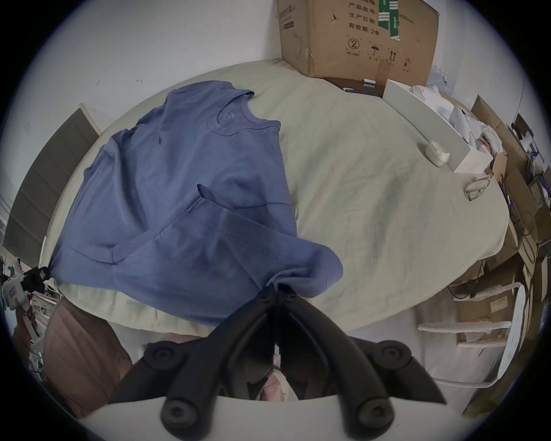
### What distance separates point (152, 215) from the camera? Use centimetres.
16.7

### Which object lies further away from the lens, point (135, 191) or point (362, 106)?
point (362, 106)

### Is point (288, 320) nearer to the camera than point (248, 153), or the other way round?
point (288, 320)

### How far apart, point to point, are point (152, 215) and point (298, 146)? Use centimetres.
20.5

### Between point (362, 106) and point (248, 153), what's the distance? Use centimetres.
27.7

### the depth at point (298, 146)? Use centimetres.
19.4

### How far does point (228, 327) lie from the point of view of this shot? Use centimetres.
6.2

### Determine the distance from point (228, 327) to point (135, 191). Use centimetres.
24.8

